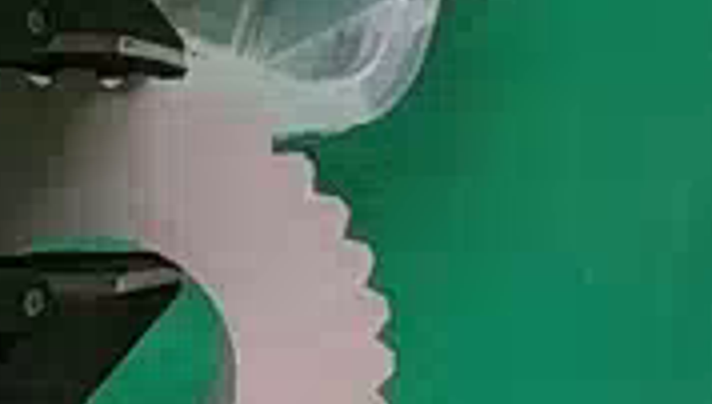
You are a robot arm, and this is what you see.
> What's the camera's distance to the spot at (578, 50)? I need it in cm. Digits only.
46.2
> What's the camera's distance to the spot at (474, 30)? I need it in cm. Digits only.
43.6
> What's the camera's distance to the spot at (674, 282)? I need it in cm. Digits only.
47.7
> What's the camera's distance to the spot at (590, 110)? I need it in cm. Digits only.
46.1
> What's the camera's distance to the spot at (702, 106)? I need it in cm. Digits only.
49.4
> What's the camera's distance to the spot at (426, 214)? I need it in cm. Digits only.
41.8
